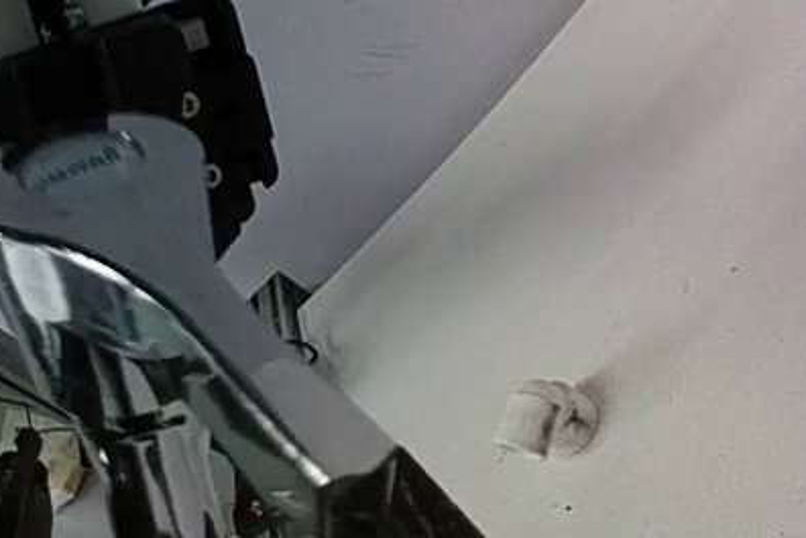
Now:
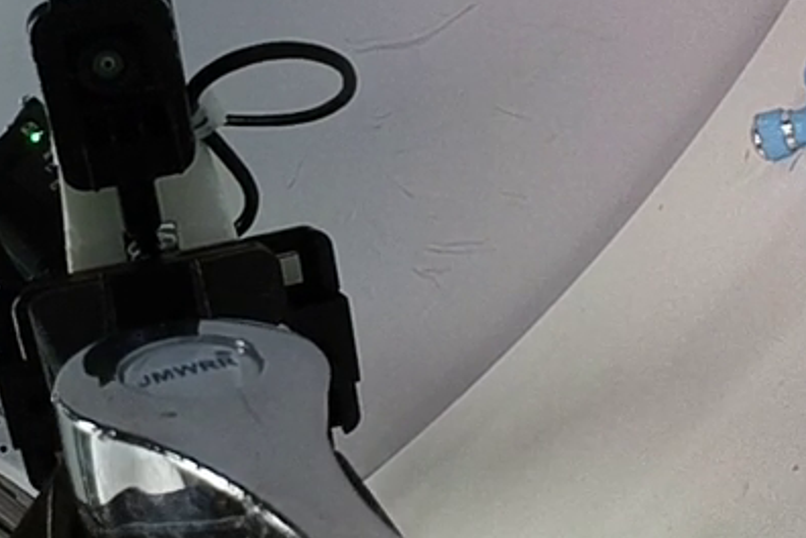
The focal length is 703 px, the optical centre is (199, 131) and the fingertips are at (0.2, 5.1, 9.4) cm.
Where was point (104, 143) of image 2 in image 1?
out of view
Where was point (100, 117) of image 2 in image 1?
out of view
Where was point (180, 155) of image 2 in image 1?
out of view
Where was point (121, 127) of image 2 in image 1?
out of view
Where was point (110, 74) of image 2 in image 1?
out of view
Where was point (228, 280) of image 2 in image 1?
[132, 57]
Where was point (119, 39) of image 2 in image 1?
out of view
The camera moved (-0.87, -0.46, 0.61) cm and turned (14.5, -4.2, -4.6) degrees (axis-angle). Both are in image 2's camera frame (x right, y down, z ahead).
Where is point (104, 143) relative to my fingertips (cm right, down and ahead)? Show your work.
In image 1: out of view, so can't triangulate
Depth: about 17.6 cm
Right of the camera = (x - centre x) * depth / focal length = (104 - 199) * 17.6 / 703 = -2.4 cm
Down from the camera = (y - centre y) * depth / focal length = (143 - 131) * 17.6 / 703 = 0.3 cm
From the fingertips = (right, down, depth) - fingertips = (-2.4, 0.3, 17.6) - (0.2, 5.1, 9.4) = (-2.6, -4.8, 8.2) cm
If I closed now, would that point be between the fingertips? no
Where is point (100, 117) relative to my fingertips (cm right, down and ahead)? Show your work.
In image 1: out of view, so can't triangulate
Depth: about 17.3 cm
Right of the camera = (x - centre x) * depth / focal length = (100 - 199) * 17.3 / 703 = -2.4 cm
Down from the camera = (y - centre y) * depth / focal length = (117 - 131) * 17.3 / 703 = -0.3 cm
From the fingertips = (right, down, depth) - fingertips = (-2.4, -0.3, 17.3) - (0.2, 5.1, 9.4) = (-2.6, -5.4, 7.9) cm
If I closed now, would that point be between the fingertips? no
